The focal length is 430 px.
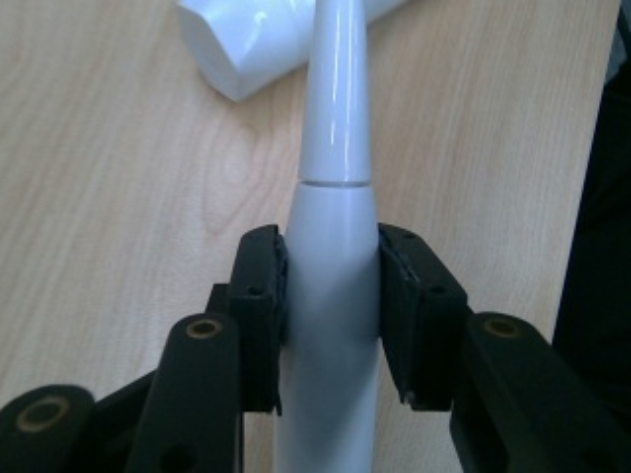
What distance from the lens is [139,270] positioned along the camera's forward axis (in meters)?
0.150

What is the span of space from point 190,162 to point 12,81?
7.6 cm

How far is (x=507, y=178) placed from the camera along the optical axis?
0.172m

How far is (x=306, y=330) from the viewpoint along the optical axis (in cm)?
9.3

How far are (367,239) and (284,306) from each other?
0.075ft

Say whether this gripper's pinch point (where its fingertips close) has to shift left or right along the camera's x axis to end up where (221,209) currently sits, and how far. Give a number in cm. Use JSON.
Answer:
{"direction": "left", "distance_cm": 3.6}

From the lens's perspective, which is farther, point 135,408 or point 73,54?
point 73,54

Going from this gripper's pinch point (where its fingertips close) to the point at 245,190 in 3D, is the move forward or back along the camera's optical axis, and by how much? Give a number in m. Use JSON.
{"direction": "forward", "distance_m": 0.046}

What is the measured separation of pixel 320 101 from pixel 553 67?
0.137m

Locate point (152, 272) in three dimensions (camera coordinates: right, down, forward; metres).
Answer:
(-0.059, 0.013, 0.151)

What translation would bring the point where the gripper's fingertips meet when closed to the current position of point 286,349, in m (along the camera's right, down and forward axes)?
(-0.007, 0.018, -0.018)

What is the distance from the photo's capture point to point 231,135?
0.162 metres

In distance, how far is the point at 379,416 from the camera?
6.02 inches

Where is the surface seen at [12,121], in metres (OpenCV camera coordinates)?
(-0.115, -0.044, 0.153)

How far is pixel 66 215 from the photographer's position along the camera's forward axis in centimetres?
15.0

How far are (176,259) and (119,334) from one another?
1.30 inches

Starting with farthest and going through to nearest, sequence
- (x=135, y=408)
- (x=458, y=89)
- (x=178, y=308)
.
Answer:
(x=458, y=89) > (x=178, y=308) > (x=135, y=408)

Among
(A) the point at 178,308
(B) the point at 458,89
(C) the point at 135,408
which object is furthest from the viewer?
(B) the point at 458,89

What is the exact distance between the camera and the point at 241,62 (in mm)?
132

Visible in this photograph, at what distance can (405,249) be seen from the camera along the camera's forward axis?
92 millimetres

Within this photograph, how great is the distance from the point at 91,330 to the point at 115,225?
38 millimetres

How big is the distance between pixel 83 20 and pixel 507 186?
0.179m

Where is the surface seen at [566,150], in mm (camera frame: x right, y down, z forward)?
(99, -34, 177)

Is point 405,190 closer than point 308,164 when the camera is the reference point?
No

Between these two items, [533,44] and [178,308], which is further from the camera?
[533,44]

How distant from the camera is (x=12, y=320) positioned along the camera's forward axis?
0.142m

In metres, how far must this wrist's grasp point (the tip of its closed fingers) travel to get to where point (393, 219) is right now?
0.060
